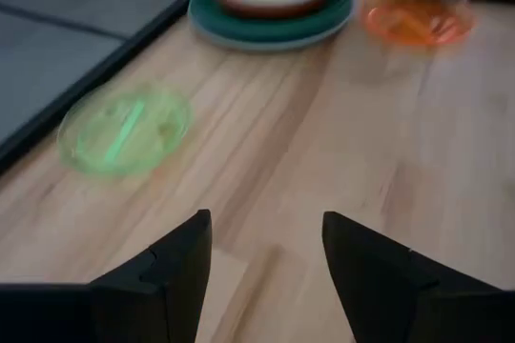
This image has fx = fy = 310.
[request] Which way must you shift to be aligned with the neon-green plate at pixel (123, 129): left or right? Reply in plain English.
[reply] Going by the photo, left.
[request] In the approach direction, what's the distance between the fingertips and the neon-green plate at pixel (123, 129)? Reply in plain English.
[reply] Estimated 262 mm.
